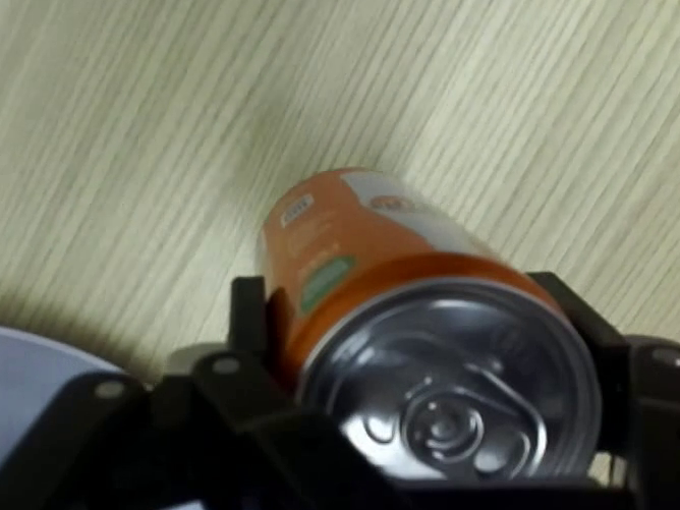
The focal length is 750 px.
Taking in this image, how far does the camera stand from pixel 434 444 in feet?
0.431

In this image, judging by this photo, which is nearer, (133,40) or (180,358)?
(180,358)

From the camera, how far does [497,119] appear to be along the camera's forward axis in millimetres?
267

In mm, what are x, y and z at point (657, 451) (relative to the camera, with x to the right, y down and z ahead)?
(40, 25, 100)

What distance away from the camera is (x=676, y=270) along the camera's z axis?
0.298m

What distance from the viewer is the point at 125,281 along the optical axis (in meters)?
0.263

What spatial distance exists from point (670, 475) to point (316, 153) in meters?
0.181

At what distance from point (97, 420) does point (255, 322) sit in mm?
41

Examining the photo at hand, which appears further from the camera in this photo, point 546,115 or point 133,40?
point 546,115

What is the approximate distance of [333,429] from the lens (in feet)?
0.329

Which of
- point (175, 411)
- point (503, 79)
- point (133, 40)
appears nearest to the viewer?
point (175, 411)

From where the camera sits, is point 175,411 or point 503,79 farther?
point 503,79

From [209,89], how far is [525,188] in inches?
4.66

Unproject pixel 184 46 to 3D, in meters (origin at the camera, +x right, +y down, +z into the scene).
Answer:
(-0.051, -0.069, 0.241)

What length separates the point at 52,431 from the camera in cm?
10.3

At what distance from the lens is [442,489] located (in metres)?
0.101

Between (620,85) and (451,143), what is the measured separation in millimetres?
61

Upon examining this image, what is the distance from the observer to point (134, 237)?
258 millimetres

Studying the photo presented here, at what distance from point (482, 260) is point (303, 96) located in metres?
0.135

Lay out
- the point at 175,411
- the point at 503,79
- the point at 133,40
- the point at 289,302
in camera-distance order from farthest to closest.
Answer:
the point at 503,79, the point at 133,40, the point at 289,302, the point at 175,411

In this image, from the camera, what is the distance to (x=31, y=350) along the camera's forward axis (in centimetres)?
26.2

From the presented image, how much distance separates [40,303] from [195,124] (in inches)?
3.40

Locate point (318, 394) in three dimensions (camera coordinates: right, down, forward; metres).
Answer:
(-0.004, 0.024, 0.127)
